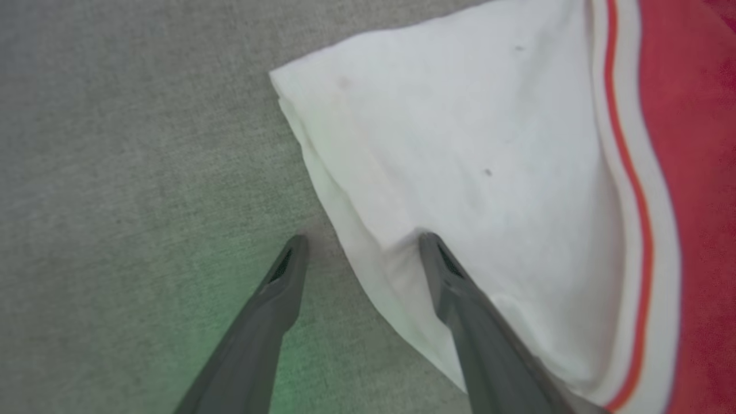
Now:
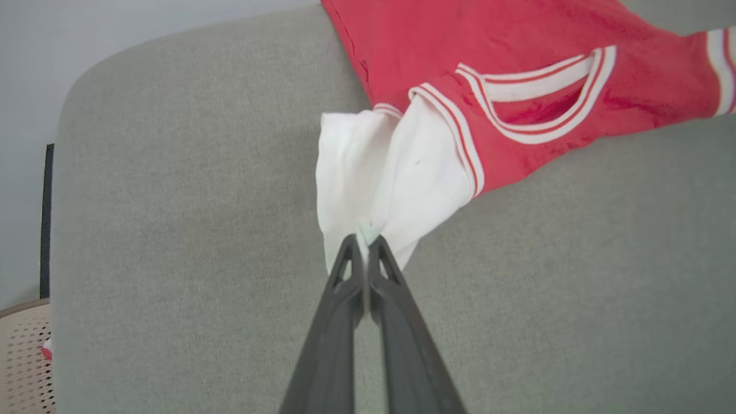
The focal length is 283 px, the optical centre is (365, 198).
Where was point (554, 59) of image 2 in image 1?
out of view
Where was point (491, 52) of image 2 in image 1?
out of view
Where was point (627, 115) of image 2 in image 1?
out of view
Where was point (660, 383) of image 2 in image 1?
out of view
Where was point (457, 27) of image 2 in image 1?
out of view
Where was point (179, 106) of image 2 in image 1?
out of view
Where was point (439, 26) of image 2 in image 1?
out of view
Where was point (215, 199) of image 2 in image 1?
out of view
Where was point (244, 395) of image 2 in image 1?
out of view
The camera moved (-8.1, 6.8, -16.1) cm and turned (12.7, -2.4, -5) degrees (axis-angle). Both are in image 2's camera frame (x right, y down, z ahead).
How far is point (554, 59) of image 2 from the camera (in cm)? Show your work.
In image 1: out of view, so can't triangulate
Depth by eye ≈ 26.6 cm
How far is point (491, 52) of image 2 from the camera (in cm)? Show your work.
In image 1: out of view, so can't triangulate
Depth by eye ≈ 26.9 cm
